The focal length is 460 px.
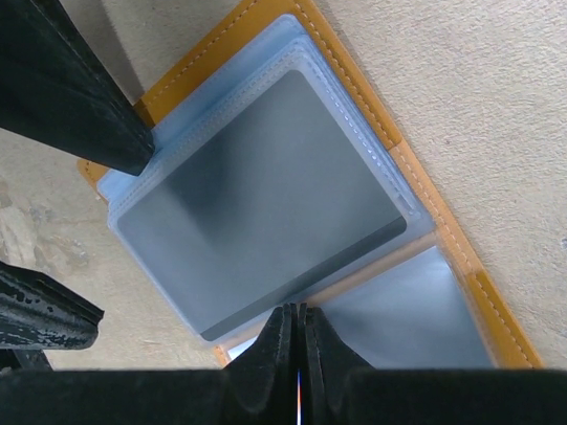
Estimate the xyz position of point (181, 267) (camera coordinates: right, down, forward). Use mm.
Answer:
(-35, 19, 158)

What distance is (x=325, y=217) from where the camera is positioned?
134 mm

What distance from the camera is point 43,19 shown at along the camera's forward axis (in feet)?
0.352

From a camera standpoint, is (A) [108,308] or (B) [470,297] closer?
(B) [470,297]

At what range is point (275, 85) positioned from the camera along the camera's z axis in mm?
128

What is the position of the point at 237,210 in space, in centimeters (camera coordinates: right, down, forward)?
(-1.4, 0.0, 14.4)

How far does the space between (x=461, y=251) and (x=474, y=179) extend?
0.021 m

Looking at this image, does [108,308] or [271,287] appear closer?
[271,287]

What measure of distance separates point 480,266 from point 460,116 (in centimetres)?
4.3

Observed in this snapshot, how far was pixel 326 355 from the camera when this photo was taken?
0.311ft

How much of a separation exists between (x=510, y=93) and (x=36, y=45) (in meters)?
0.119

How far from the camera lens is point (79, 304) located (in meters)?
0.105

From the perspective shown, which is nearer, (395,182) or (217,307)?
(395,182)

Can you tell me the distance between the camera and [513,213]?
0.404 ft

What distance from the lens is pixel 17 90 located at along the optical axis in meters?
0.122

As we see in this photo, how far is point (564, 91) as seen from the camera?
0.363ft

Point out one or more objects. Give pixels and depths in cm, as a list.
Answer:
- top sleeve (262,205): 14.0 cm
